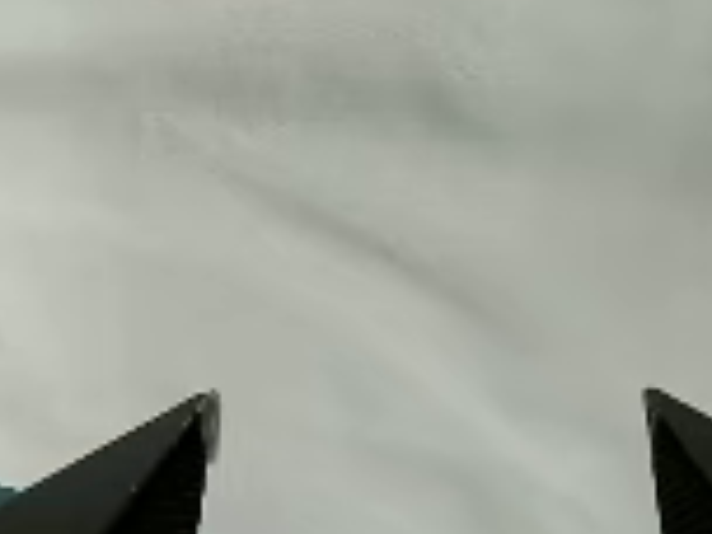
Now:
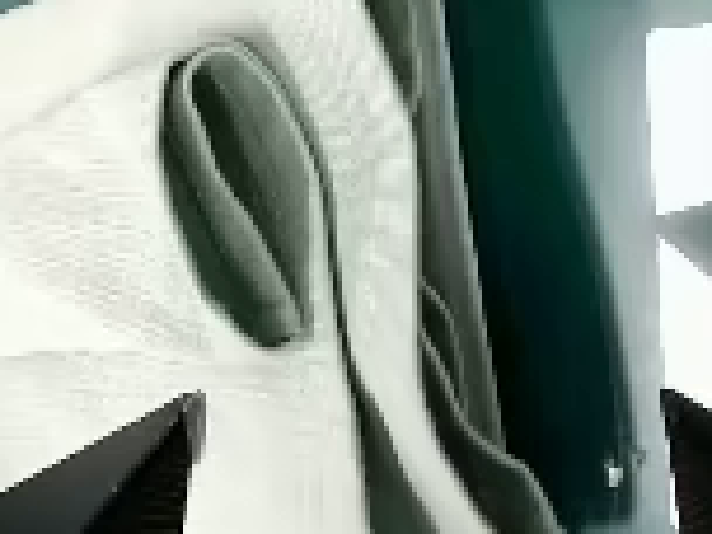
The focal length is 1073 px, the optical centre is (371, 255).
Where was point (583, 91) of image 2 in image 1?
out of view
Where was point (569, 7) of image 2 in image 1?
out of view
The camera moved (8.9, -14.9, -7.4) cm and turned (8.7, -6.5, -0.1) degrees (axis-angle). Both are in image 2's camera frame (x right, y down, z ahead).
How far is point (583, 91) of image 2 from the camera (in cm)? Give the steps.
Same point in image 1: out of view, so can't triangulate
Depth: about 19.5 cm
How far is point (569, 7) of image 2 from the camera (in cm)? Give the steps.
Same point in image 1: out of view, so can't triangulate
Depth: about 19.3 cm
